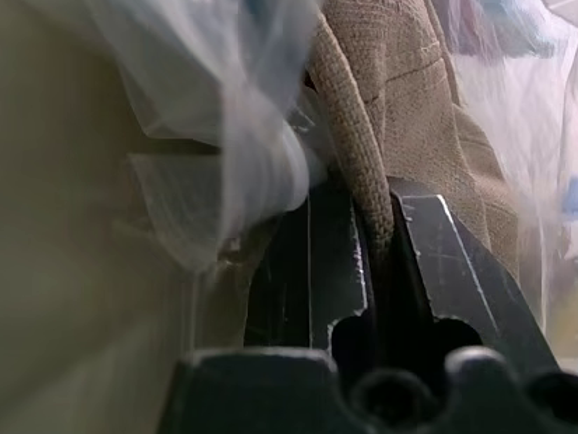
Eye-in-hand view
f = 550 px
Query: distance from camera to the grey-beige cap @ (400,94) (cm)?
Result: Roughly 11.2cm from the viewpoint.
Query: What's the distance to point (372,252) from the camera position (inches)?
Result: Depth: 3.1in.
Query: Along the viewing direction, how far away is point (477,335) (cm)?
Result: Close to 6.3cm.
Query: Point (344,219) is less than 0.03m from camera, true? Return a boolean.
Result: False
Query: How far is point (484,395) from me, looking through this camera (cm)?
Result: Roughly 5.6cm from the viewpoint.
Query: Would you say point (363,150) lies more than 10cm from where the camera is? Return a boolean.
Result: False
